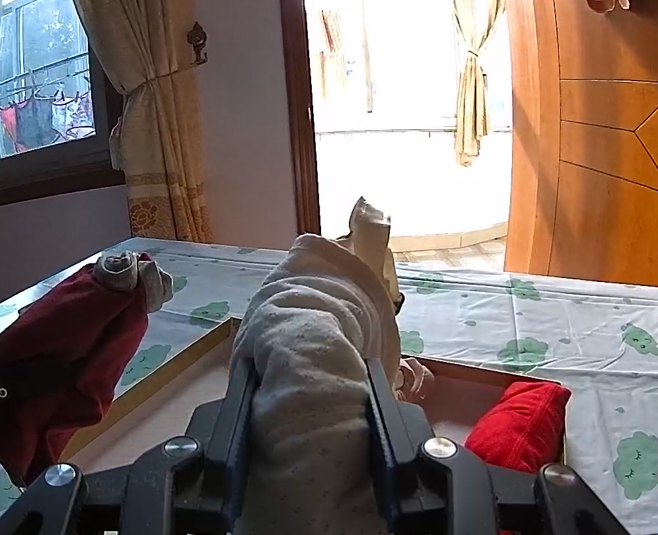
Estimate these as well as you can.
What distance separates pixel (x=581, y=65) from the camera? Roughly is fine. 33 inches.
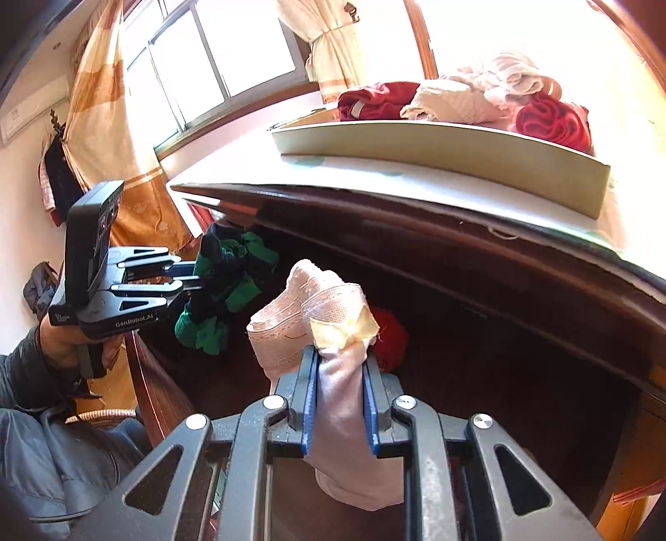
What distance separates pixel (x=364, y=332) from the camera? Roughly is fine. 4 inches.
